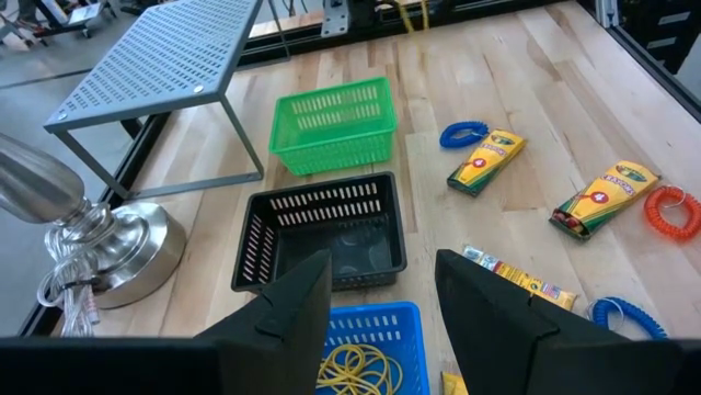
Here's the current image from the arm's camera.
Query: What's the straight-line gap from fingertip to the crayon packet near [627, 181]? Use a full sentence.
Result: Distance from the claw tips to the crayon packet near [627, 181] is estimated at 0.341 m.
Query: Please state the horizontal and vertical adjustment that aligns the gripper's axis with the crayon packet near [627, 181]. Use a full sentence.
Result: The alignment correction needed for the crayon packet near [627, 181] in the gripper's frame is 0.251 m to the right and 0.042 m down.
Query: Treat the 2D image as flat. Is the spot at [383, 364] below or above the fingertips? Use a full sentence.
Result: The spot at [383, 364] appears below the fingertips in the 2D image.
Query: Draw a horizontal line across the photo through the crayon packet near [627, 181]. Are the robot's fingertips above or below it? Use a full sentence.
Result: In the photo, the robot's fingertips are below the crayon packet near [627, 181].
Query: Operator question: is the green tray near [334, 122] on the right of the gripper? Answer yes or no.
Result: no
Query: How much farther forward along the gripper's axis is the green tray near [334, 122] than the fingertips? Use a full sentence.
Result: The forward distance from the fingertips along the approach axis to the green tray near [334, 122] is 0.411 m.
